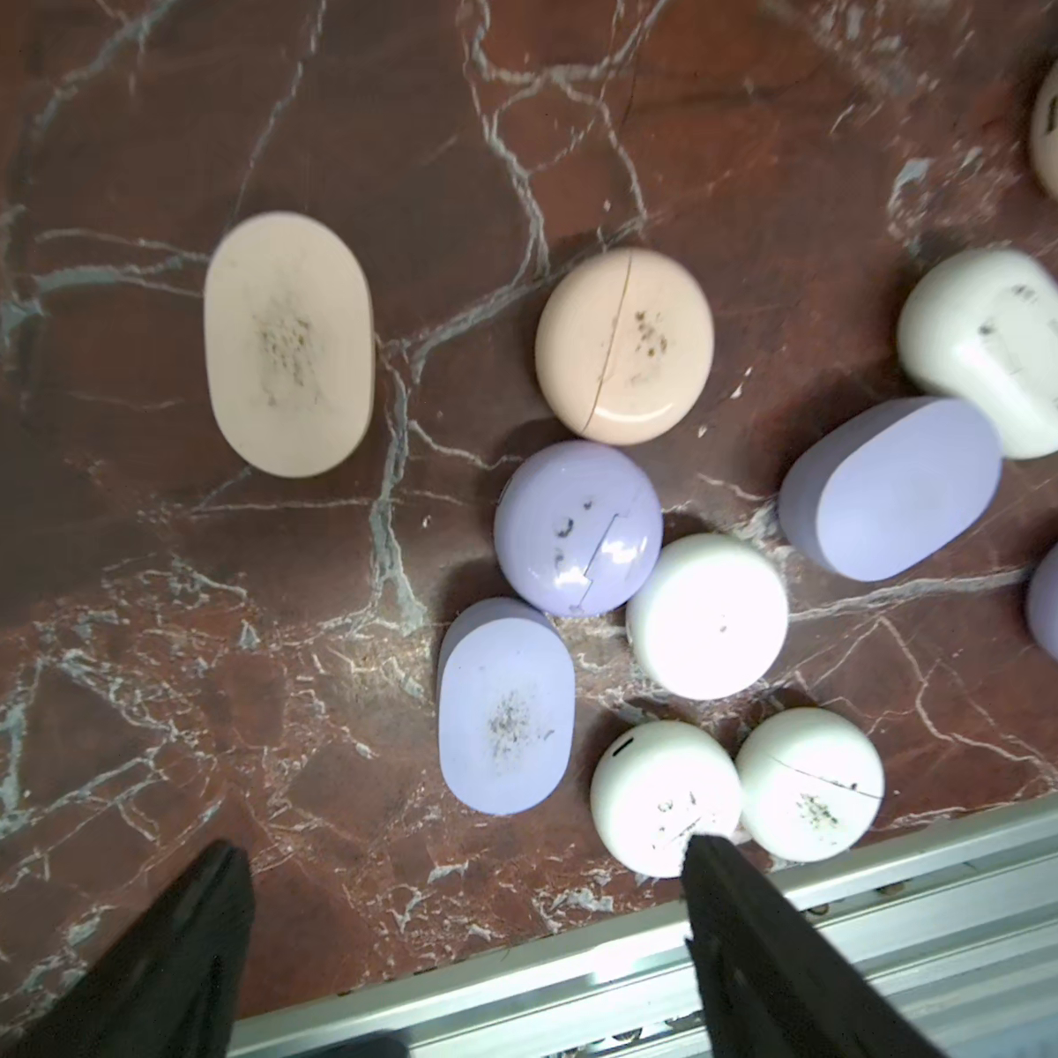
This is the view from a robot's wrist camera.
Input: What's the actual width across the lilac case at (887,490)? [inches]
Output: Approximately 1.7 inches.
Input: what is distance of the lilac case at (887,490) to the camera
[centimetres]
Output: The lilac case at (887,490) sits about 17.1 centimetres away.
